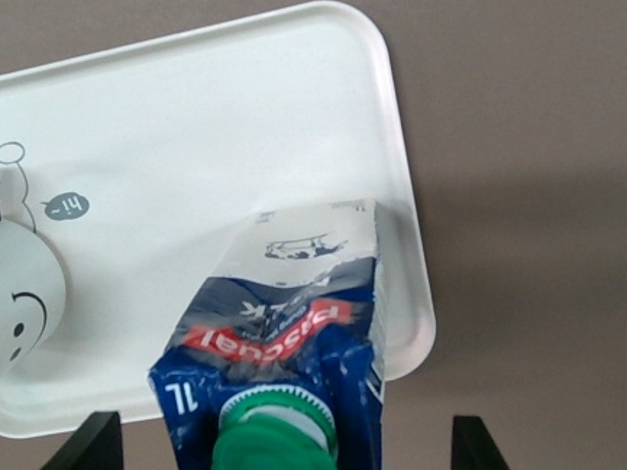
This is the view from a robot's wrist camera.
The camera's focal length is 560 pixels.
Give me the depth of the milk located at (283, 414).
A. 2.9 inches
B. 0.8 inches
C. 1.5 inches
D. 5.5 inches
D. 5.5 inches
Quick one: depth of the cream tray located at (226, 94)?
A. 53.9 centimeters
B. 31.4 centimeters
B. 31.4 centimeters
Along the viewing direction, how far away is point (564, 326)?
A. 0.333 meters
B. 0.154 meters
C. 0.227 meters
A. 0.333 meters
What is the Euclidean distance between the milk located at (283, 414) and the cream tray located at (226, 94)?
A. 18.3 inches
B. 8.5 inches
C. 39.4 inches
B. 8.5 inches
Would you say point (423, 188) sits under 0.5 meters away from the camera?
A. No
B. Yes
B. Yes
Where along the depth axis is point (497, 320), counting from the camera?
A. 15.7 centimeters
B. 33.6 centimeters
B. 33.6 centimeters
